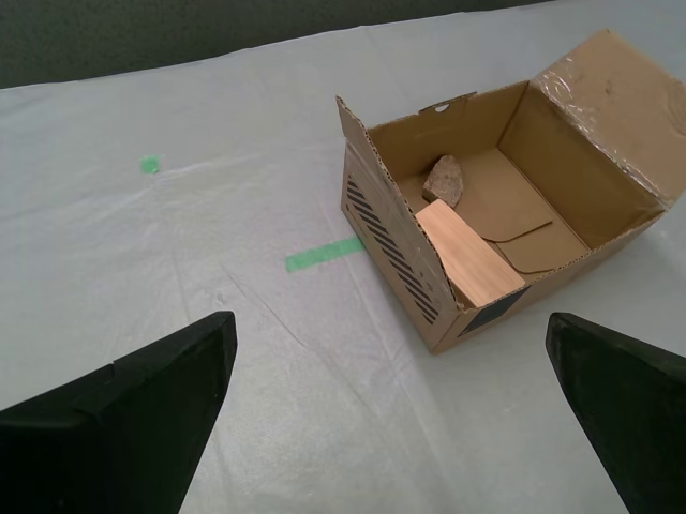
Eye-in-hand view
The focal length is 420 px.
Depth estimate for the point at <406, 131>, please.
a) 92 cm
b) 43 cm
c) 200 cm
b
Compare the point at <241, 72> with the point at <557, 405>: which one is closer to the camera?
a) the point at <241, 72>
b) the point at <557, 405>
b
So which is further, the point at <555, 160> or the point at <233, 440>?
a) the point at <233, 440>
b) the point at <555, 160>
b
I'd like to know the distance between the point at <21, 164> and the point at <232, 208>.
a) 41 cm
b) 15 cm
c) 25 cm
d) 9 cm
c
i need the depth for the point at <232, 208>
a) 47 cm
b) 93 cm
a
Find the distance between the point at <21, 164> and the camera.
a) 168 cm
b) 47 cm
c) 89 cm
b
